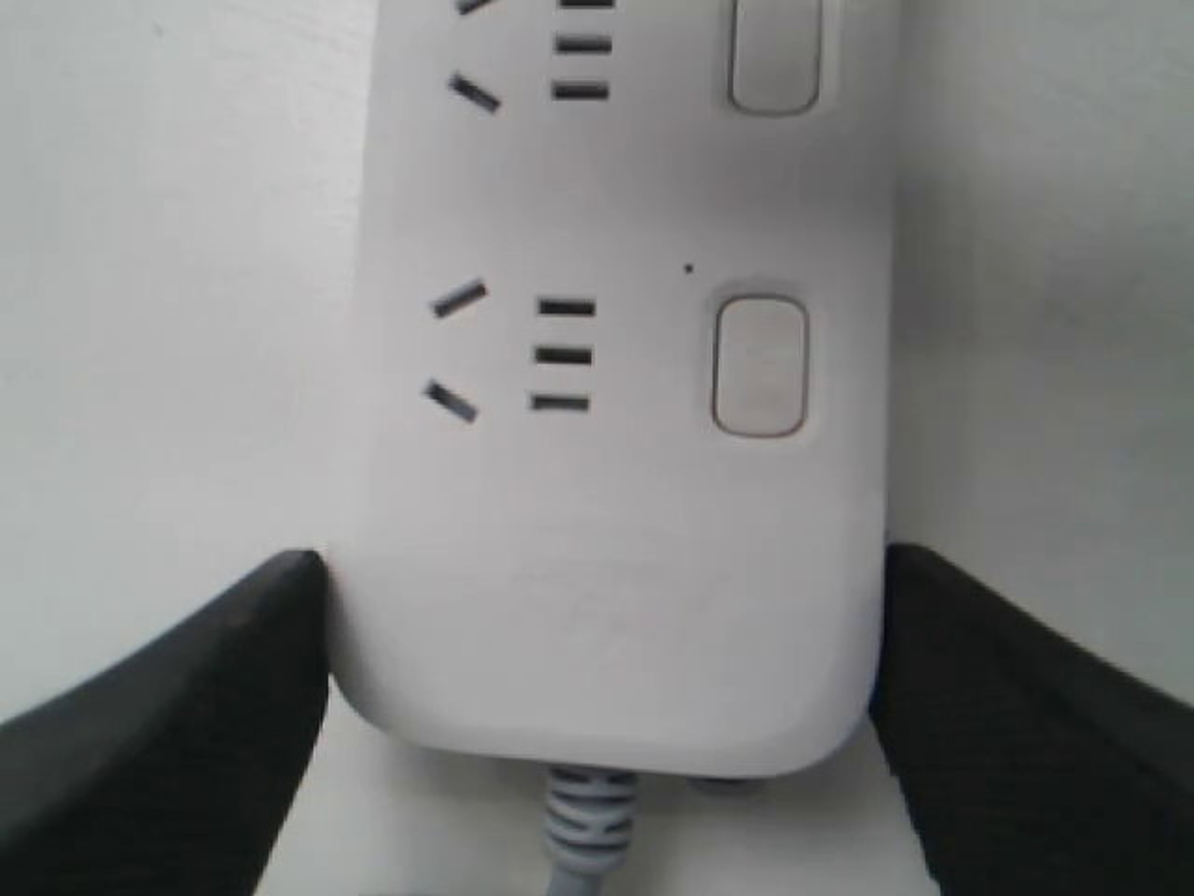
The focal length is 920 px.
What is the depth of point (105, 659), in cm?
14.5
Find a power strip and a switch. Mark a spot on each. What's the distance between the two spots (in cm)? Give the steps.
Power strip: at (607, 551), depth ≈ 11.1 cm
Switch: at (777, 32), depth ≈ 12.0 cm
Offset across the image ≈ 7.0 cm
Depth offset = 12.0 - 11.1 = 0.9 cm
Straight-line distance = √(offset across the image² + depth offset²) = √(7.0² + 0.9²) = 7.1 cm
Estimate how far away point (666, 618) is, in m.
0.109
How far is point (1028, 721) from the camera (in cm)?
7.6
